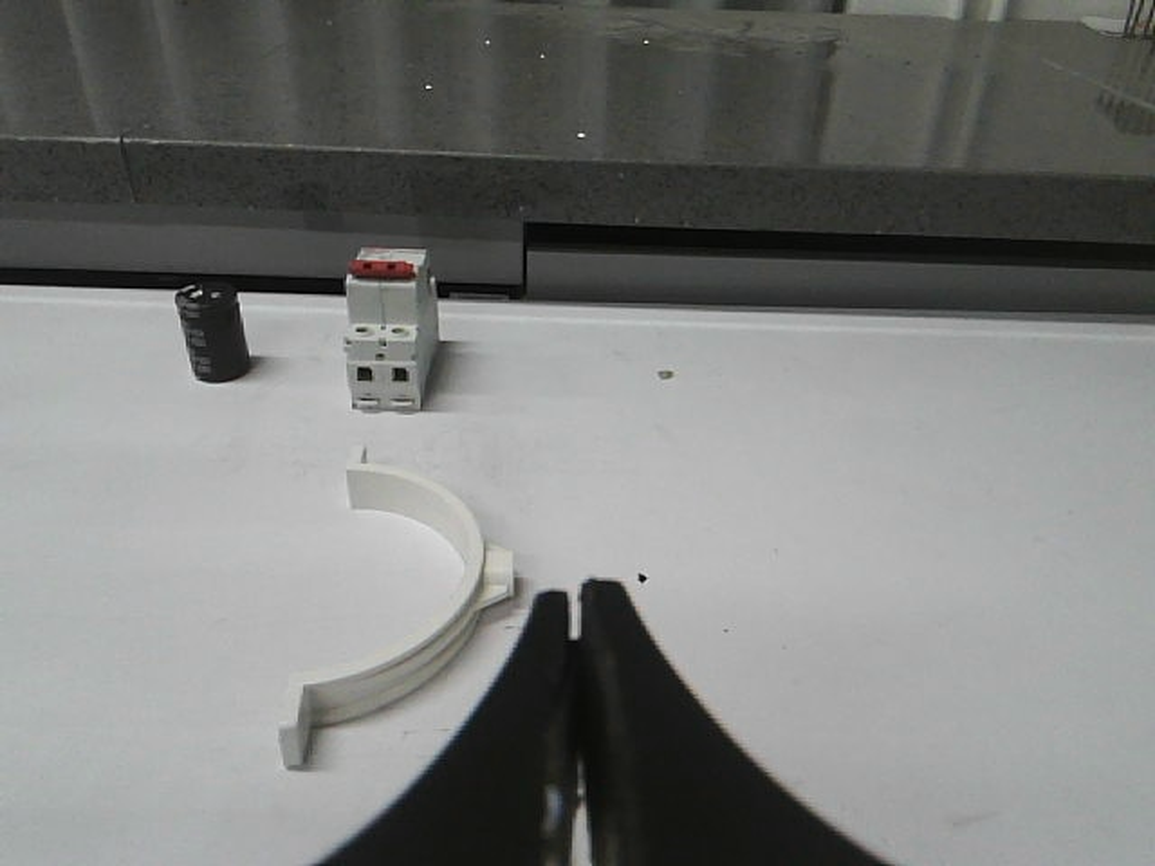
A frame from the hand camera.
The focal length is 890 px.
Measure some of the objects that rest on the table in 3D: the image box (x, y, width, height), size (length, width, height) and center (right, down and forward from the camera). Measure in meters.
white curved plastic part: [280, 447, 234, 322]; [0.139, 0.072, 0.021]; [-0.061, 0.059, 0.339] m

